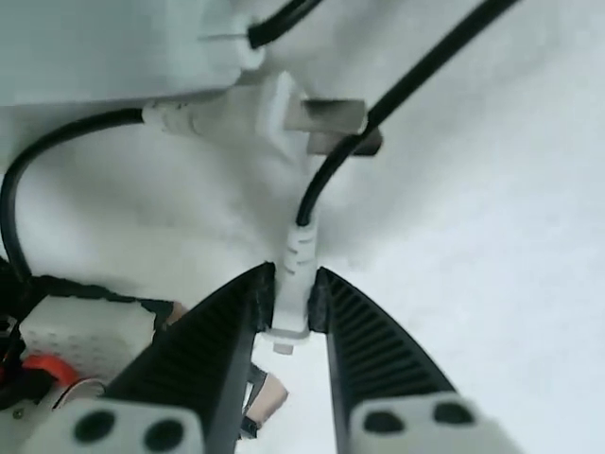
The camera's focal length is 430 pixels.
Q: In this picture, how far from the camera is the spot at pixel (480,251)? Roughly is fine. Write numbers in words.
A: Four inches.
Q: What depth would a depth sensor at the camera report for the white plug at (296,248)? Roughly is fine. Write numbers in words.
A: Four inches.
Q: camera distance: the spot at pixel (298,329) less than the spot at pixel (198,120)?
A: No.
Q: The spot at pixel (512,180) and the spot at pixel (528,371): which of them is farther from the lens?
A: The spot at pixel (528,371).
